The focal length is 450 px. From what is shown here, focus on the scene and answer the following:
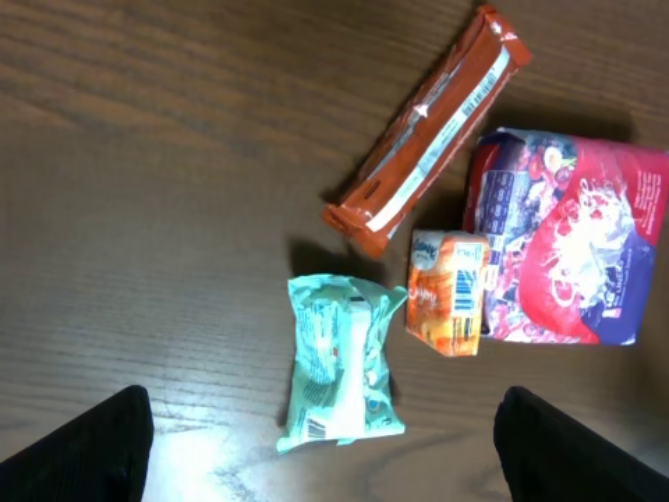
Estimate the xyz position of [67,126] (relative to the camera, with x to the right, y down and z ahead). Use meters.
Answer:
(-0.157, -0.073, 0.260)

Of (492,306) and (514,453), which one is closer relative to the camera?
(514,453)

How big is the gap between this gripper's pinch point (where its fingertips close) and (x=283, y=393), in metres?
0.228

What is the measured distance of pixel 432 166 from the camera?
294mm

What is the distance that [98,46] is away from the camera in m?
0.258

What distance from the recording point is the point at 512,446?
88 mm

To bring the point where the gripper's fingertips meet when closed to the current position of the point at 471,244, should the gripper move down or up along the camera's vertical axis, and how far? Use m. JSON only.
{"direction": "up", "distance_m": 0.038}

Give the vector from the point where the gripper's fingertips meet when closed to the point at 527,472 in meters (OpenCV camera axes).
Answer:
(0.039, 0.006, -0.013)

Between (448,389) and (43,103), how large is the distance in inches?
12.89

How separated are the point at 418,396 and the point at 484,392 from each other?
54mm

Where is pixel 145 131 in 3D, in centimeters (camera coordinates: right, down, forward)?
(-11.4, -7.2, 27.0)

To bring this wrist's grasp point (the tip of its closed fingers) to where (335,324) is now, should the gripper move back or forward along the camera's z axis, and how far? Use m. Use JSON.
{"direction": "forward", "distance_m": 0.177}

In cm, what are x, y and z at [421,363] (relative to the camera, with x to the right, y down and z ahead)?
(6.3, 8.2, 33.3)

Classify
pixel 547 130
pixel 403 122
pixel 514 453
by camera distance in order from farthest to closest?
1. pixel 547 130
2. pixel 403 122
3. pixel 514 453

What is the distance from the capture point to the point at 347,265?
1.019 ft

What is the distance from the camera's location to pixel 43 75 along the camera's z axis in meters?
0.253

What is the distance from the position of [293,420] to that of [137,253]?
0.145m

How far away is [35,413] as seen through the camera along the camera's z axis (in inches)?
10.82

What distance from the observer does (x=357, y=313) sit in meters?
0.270

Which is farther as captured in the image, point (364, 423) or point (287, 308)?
point (287, 308)

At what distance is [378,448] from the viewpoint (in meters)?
0.333

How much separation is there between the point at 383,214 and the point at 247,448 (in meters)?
0.186

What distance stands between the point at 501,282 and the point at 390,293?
0.067m

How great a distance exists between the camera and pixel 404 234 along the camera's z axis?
1.040ft

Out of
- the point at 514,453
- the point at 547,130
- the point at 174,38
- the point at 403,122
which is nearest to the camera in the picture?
the point at 514,453

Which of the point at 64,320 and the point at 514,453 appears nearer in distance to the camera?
the point at 514,453

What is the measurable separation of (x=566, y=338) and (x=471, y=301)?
0.076 m
